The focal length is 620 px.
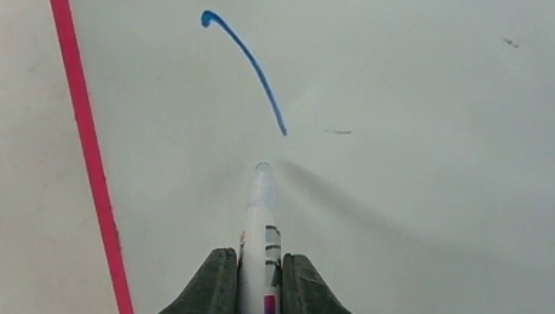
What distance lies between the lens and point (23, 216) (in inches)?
14.30

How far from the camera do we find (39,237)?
358 mm

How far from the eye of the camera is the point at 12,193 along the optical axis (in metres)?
0.37

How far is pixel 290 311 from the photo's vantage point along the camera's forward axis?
0.10m

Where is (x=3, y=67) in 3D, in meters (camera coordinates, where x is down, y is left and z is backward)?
(-0.056, 0.172, -0.390)

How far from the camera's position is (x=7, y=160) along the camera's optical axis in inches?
14.73

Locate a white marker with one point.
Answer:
(260,221)

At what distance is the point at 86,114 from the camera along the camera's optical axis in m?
0.37

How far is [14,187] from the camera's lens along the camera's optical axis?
36.9 centimetres

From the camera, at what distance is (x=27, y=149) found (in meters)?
0.37

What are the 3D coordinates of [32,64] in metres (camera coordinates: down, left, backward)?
(-0.057, 0.153, -0.387)
